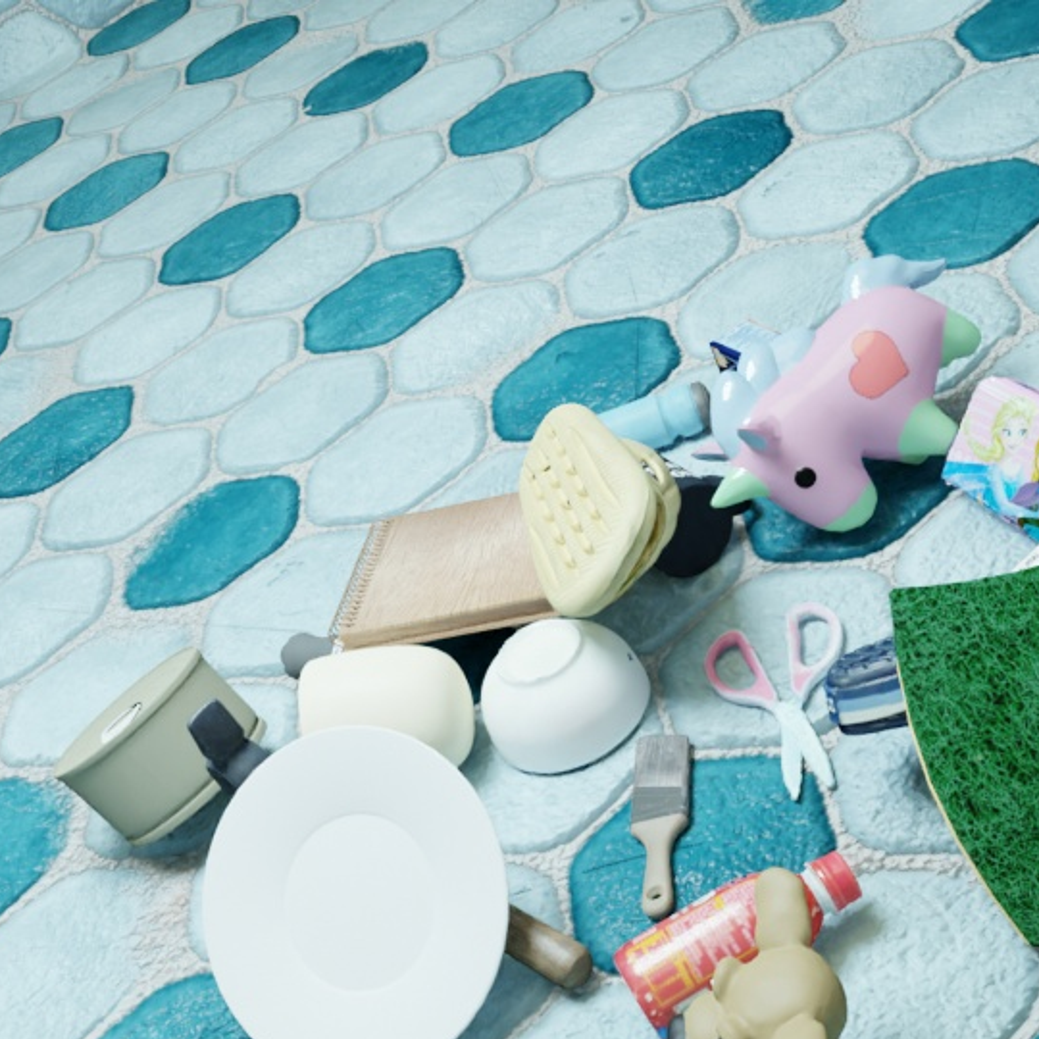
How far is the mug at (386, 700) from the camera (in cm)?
118.7
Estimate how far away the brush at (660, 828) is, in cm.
109.1
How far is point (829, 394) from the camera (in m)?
1.17
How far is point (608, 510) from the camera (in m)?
1.15
